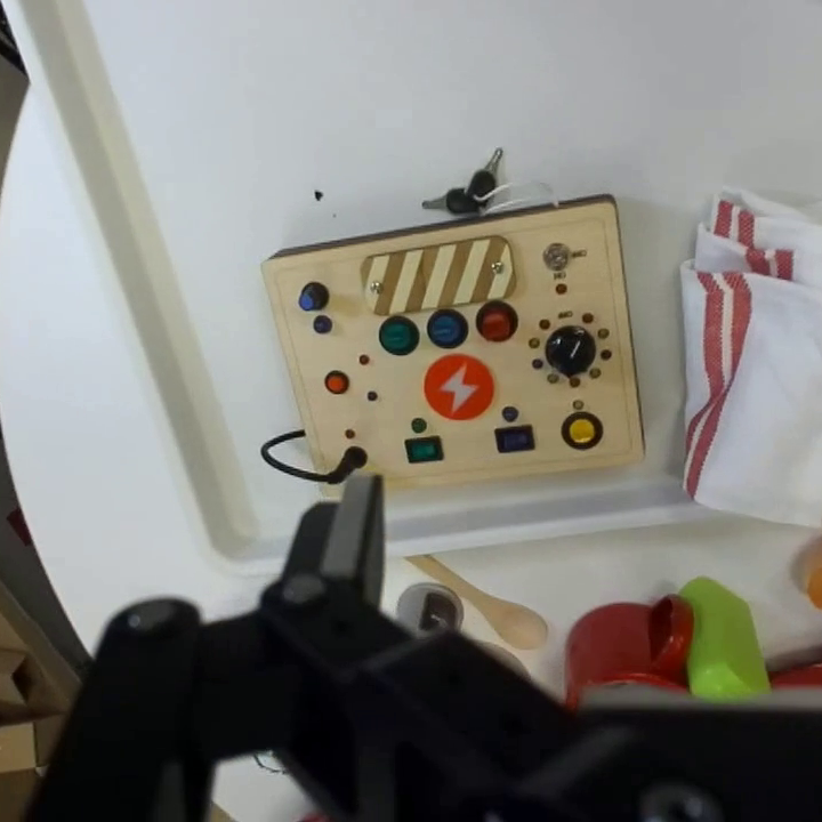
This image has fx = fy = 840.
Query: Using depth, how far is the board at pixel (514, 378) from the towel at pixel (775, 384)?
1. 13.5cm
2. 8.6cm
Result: 1.
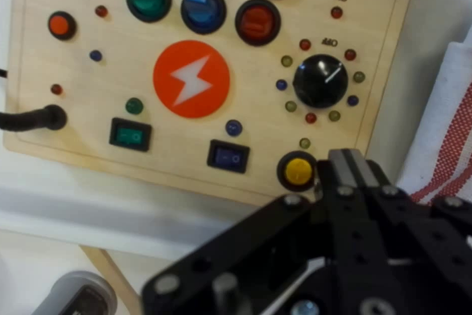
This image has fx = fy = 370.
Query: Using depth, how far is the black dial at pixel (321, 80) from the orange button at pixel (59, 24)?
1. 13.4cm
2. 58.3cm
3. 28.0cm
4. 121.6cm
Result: 1.
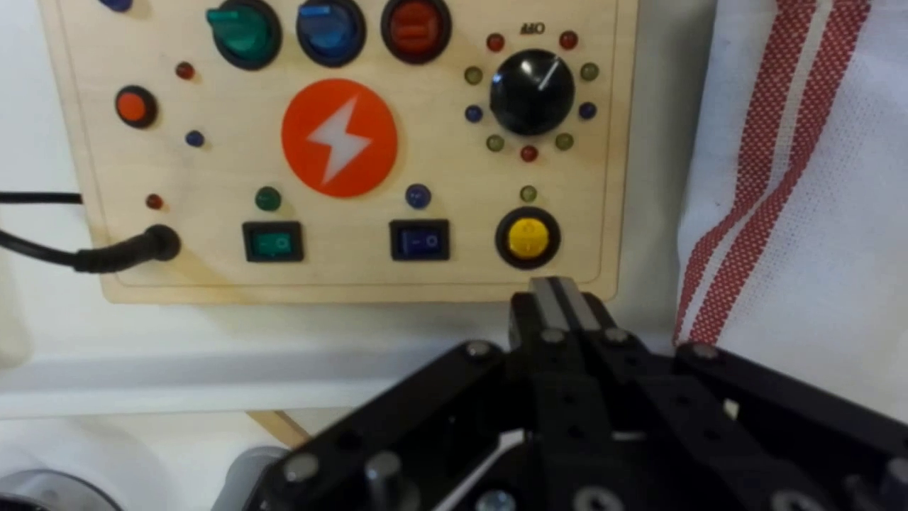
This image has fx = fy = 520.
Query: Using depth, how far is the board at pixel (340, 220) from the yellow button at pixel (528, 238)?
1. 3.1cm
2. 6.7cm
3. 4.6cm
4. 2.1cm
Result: 2.
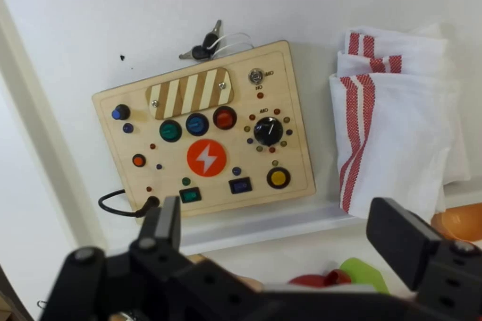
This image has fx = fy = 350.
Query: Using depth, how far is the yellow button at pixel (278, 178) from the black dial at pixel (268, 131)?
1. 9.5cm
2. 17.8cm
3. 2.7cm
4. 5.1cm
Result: 4.
